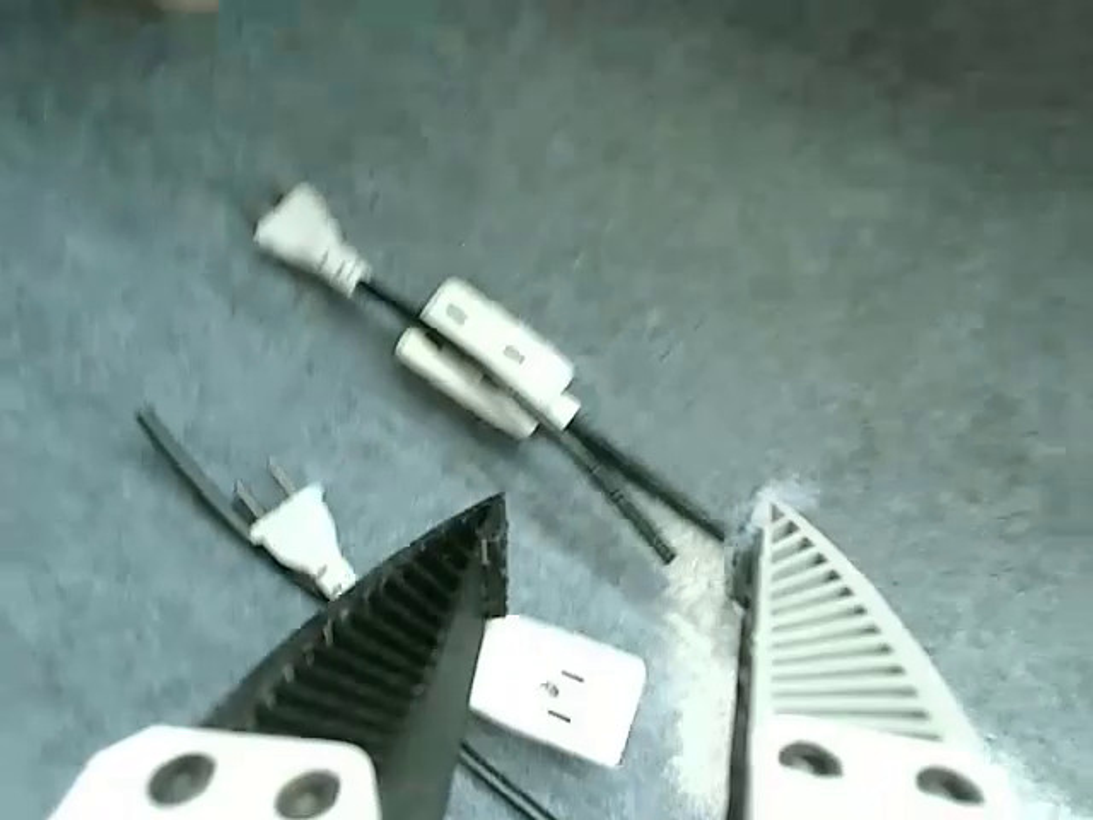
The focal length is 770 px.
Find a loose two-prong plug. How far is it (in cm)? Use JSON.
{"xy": [299, 533], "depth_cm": 23.9}
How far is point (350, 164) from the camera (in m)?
0.258
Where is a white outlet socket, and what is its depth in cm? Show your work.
Pixel: (555, 691)
Endpoints: (536, 739), (573, 634)
Size in pixels = √((573 - 536)² + (739 - 634)²) = 111 px
Real size ≈ 3.1 cm
Distance from the camera = focal length × real size / size in pixels = 770 × 3.1 / 111 = 21.5 cm
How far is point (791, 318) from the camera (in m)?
0.250
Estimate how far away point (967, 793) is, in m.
0.071
